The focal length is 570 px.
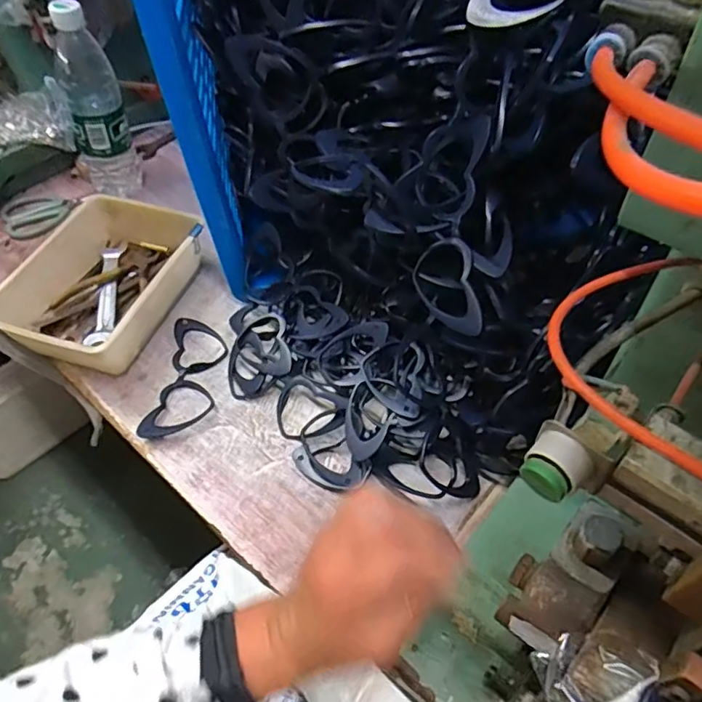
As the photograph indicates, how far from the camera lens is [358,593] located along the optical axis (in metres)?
0.282

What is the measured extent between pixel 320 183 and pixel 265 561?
29.6 centimetres

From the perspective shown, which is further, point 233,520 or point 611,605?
point 233,520

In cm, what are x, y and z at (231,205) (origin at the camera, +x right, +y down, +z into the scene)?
(-12.2, -14.8, 57.6)

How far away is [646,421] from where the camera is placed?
211 mm

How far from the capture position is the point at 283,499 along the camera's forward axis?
0.488 meters

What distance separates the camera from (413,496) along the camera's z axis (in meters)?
0.485

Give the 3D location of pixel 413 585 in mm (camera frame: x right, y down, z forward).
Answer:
(31, 117, 282)

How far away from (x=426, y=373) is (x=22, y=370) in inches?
39.36

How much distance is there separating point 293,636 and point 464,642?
0.133m

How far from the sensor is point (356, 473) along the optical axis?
1.609 feet

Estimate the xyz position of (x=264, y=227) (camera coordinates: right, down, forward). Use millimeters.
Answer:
(-91, -130, 595)

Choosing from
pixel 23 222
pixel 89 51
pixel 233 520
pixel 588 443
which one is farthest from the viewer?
pixel 23 222

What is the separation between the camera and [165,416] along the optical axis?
0.545 meters

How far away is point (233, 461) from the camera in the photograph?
0.512 meters

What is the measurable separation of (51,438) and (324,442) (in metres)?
1.075

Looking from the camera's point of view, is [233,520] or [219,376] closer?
[233,520]

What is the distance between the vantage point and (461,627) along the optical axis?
1.251ft

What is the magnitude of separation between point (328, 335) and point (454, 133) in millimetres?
222

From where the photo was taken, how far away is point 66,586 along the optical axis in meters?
1.160

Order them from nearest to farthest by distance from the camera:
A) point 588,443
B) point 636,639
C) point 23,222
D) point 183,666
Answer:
1. point 588,443
2. point 636,639
3. point 183,666
4. point 23,222

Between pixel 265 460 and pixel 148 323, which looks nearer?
pixel 265 460

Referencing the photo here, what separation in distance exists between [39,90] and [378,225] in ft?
1.931
